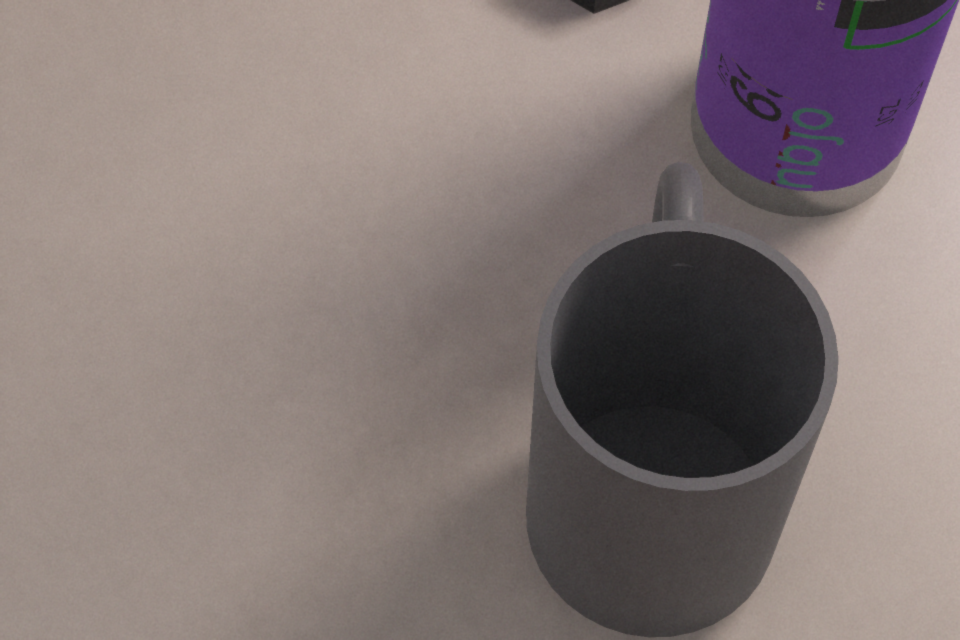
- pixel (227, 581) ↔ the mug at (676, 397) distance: 13.1 centimetres
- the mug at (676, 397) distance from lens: 55.1 centimetres
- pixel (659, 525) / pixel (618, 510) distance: 1.0 centimetres
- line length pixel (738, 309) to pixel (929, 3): 9.1 centimetres
